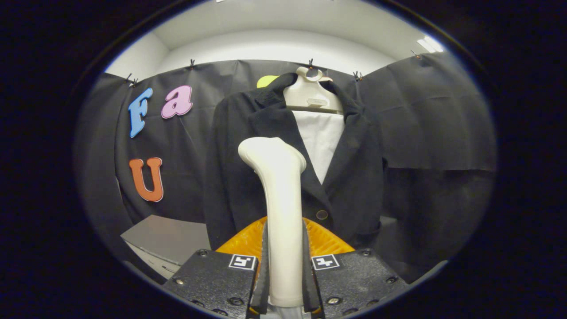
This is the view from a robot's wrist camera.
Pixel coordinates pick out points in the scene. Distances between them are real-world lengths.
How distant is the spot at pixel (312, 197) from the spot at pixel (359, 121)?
about 199 millimetres
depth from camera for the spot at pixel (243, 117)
about 234 millimetres
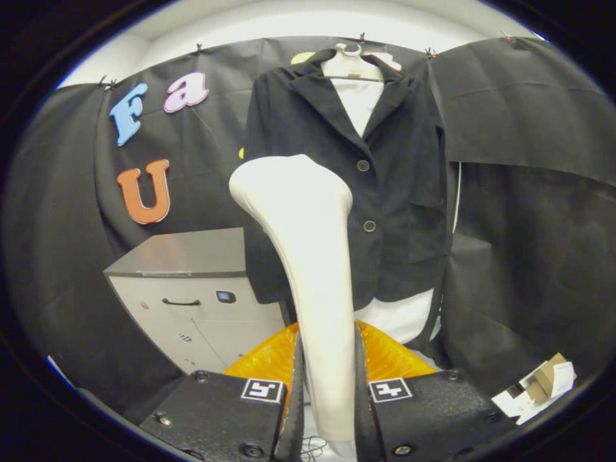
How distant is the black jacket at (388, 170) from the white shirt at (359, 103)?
about 175 millimetres
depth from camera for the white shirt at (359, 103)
about 363 millimetres
